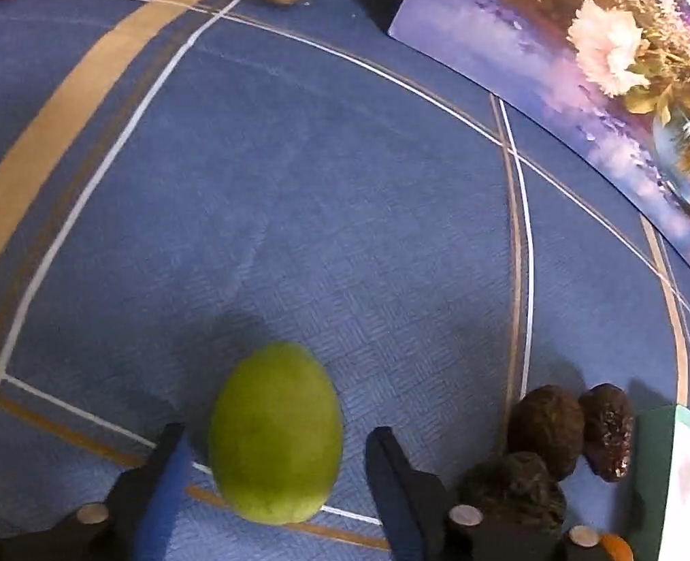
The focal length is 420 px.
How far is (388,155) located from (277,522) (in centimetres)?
16.7

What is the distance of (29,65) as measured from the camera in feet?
0.475

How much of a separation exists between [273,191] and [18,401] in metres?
0.122

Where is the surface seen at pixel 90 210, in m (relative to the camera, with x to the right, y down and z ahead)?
(-0.091, -0.028, 0.130)

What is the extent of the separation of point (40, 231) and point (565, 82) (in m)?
0.352

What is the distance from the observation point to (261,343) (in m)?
0.137

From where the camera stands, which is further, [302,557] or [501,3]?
[501,3]

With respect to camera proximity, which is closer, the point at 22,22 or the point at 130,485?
the point at 130,485

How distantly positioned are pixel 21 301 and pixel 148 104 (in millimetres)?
103

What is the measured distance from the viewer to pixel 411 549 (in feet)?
0.237

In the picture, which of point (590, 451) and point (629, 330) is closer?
point (590, 451)

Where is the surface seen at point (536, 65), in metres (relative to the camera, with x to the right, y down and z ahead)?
(0.153, -0.165, 0.267)

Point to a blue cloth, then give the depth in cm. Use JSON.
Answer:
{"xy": [335, 171], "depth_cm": 18.2}

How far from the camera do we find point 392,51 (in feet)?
0.844

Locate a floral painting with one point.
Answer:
(628, 35)

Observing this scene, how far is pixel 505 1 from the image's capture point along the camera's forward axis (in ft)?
0.771

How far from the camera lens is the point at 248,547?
0.351ft

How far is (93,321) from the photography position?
11.6 cm

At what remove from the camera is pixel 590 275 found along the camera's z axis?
0.238 m

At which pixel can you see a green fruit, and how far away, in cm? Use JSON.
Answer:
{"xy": [276, 433], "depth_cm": 9.7}
